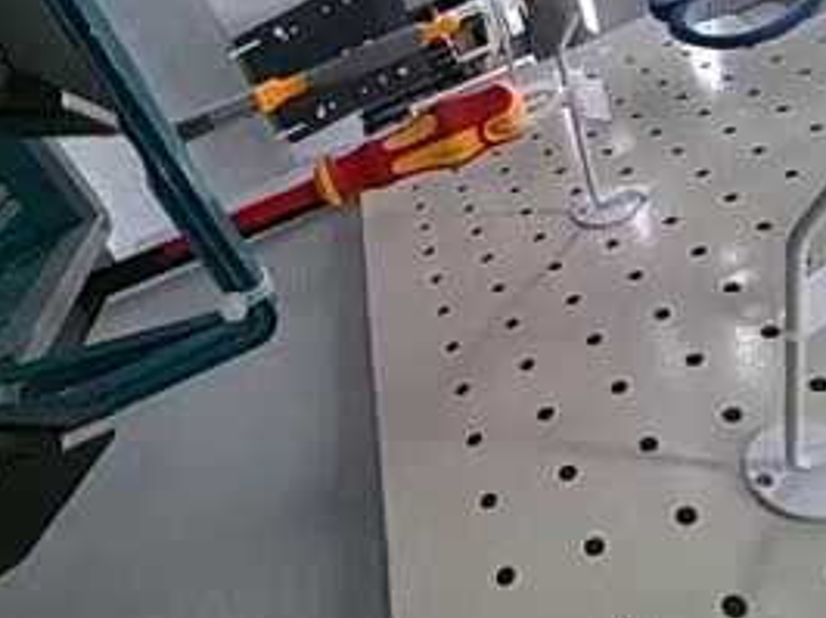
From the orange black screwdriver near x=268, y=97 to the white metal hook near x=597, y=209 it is 242 mm.
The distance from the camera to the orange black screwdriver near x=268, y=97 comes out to 462 mm.
